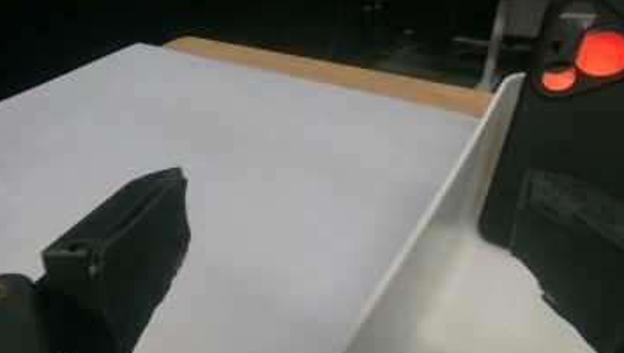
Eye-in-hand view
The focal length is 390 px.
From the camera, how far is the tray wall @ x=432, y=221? 16.7 centimetres from the camera.
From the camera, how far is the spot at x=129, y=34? 129.0 centimetres from the camera.
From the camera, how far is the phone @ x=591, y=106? 22.5 centimetres from the camera.
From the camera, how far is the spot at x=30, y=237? 30.5 centimetres from the camera.
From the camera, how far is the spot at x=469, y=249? 26.2 centimetres from the camera.
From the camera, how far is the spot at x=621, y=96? 21.8 centimetres from the camera.
